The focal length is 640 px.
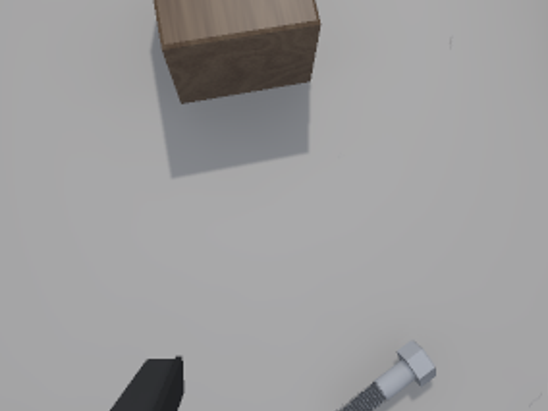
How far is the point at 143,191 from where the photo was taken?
0.179 metres

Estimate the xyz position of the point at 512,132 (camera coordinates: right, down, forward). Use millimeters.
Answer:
(71, -22, 184)

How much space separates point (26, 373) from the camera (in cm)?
17.0

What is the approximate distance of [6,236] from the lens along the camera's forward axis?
0.177 m

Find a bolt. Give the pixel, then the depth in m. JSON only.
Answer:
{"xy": [390, 383], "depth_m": 0.163}

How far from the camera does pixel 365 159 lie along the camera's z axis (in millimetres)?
182

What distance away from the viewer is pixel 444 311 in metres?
0.174

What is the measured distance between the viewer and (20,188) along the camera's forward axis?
0.179 m

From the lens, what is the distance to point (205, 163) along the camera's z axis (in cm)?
18.1

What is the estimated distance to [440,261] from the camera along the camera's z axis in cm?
17.7
